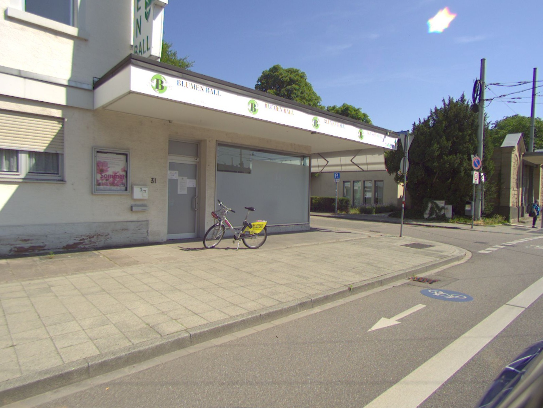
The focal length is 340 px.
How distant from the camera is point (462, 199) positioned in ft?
66.2

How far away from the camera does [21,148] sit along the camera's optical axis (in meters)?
6.33

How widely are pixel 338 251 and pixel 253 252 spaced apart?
2224 millimetres

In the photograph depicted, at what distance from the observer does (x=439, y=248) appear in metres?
10.1

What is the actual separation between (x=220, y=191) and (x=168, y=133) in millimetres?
2213

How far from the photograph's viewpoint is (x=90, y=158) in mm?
7227

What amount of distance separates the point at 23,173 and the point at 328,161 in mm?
10679

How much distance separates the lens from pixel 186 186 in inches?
357

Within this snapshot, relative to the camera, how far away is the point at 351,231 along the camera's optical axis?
1323cm

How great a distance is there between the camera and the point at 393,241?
36.5 feet

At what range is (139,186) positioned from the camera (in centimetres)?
805

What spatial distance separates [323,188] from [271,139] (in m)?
20.6

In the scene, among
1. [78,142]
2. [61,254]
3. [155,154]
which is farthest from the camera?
[155,154]

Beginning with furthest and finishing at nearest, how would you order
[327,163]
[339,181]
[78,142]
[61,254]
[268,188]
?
[339,181] → [327,163] → [268,188] → [78,142] → [61,254]

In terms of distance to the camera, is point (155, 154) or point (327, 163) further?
point (327, 163)

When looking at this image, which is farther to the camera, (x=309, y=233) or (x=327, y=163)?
(x=327, y=163)

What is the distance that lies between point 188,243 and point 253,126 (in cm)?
363

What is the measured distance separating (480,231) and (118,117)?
50.2 ft

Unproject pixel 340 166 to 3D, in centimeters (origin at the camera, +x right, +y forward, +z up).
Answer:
(275, 1380, 145)

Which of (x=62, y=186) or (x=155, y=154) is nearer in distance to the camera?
(x=62, y=186)

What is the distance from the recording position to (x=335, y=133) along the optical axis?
32.5 feet

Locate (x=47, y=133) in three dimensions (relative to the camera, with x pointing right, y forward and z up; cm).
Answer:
(-462, 661, 140)

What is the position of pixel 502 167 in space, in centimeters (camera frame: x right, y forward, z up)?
(1350, 2092, 207)
